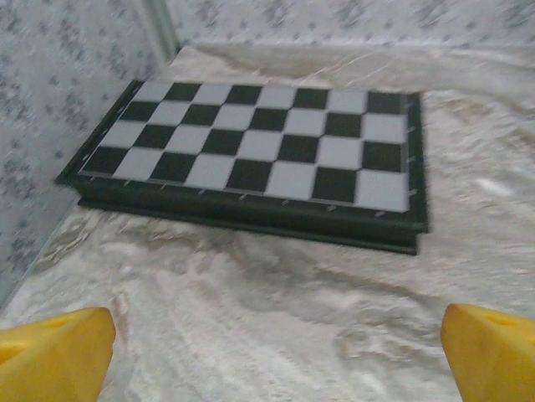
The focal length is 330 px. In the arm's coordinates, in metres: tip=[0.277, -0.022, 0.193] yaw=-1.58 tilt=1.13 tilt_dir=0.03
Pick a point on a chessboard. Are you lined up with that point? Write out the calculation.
Chessboard: at (314, 163)
Spot straight below the gripper: below the picture
Offset right in the picture: about 0.027 m
Offset up in the picture: about 0.191 m
Picture right, in the arm's axes = (cos(yaw), sin(yaw)) = (cos(-1.58), sin(-1.58)) = (-0.009, -1.000)
Picture up, in the arm's axes = (-sin(yaw), cos(yaw)) = (1.000, -0.009)
Move = offset right * picture right + offset up * picture up = 0.027 * (-0.009, -1.000) + 0.191 * (1.000, -0.009) = (0.191, -0.029) m
Goal = tip + move = (0.277, -0.022) + (0.191, -0.029) = (0.468, -0.051) m
Distance to move = sqrt(0.191^2 + (-0.029)^2) = 0.193 m
Lined up (within 0.02 m)? 0.193 >= 0.02, so no
